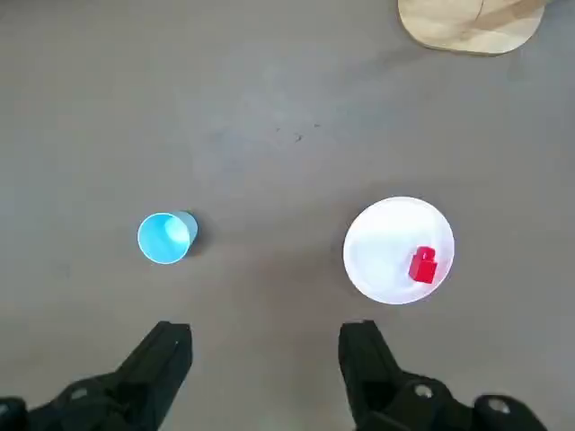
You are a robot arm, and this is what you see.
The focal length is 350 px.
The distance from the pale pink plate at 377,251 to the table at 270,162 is 0.232 metres.
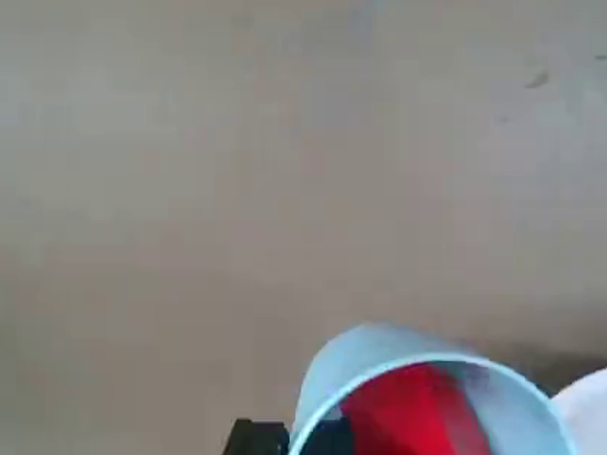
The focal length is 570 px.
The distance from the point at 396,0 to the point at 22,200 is 0.390 metres.
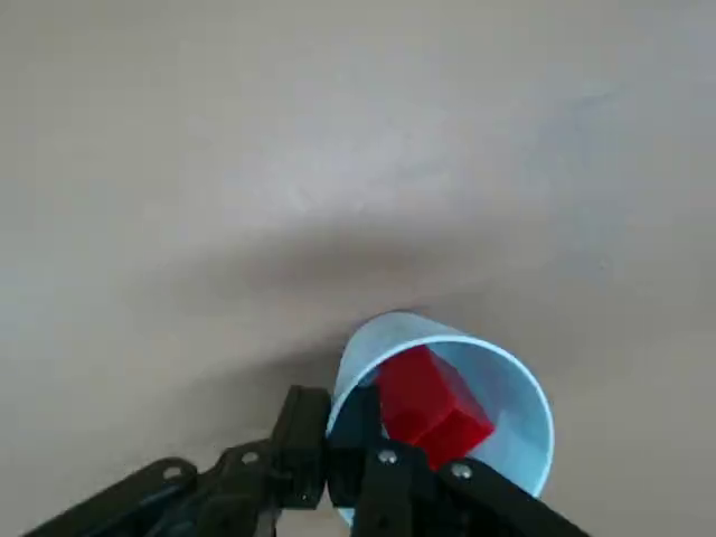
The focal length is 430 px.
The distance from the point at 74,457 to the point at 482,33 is 0.306 metres.
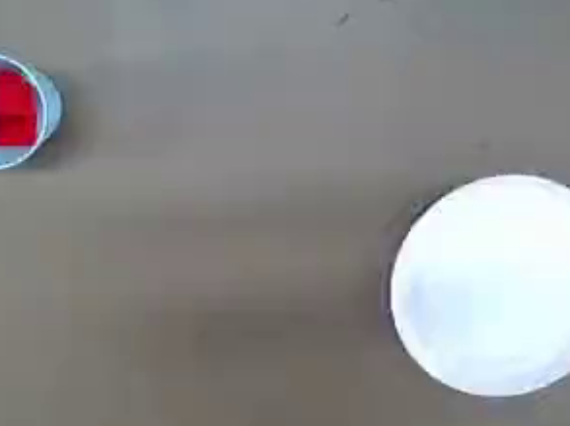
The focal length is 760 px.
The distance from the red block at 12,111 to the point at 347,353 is 0.326 metres.
